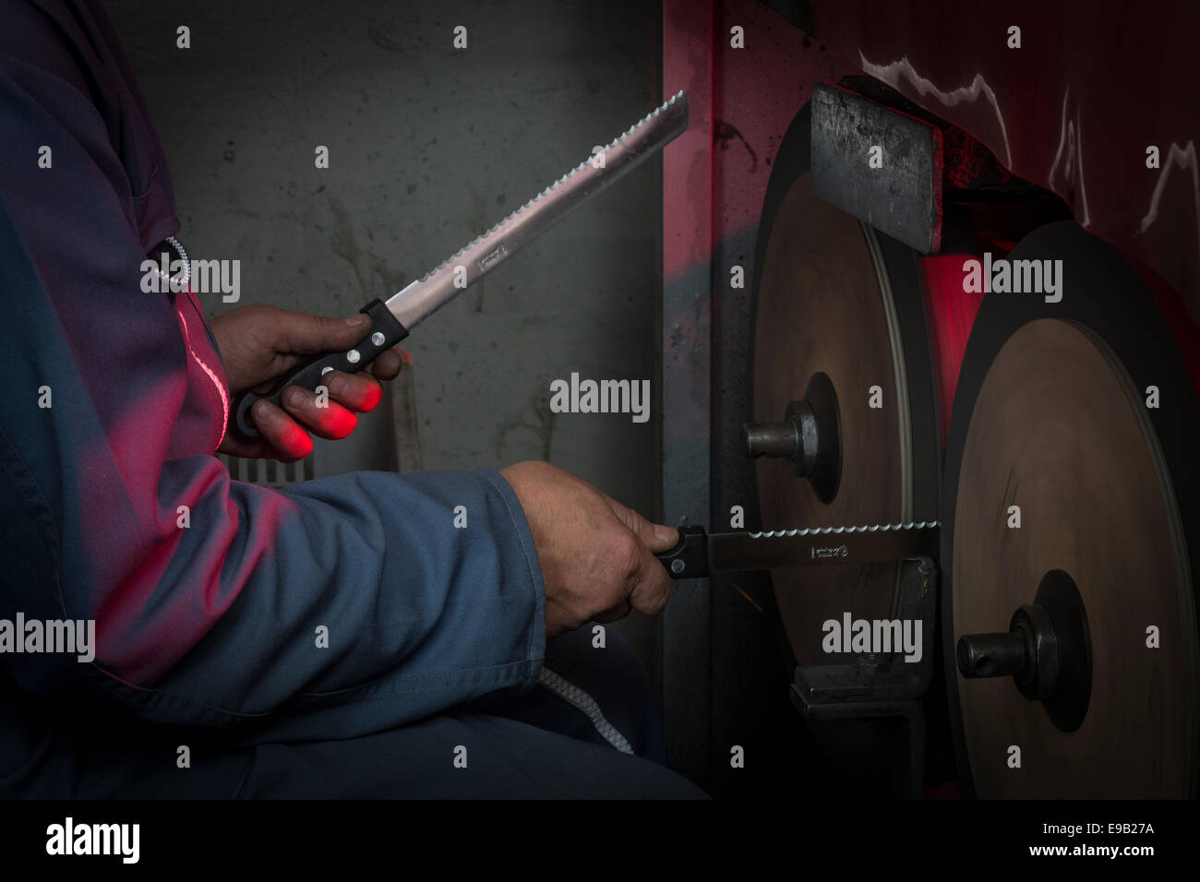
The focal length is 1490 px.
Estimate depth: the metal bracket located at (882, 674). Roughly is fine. around 96 centimetres
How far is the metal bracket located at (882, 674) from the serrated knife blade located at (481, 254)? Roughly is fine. around 38 centimetres
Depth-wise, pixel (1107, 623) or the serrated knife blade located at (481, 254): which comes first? pixel (1107, 623)
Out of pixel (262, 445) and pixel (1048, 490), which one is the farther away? pixel (262, 445)
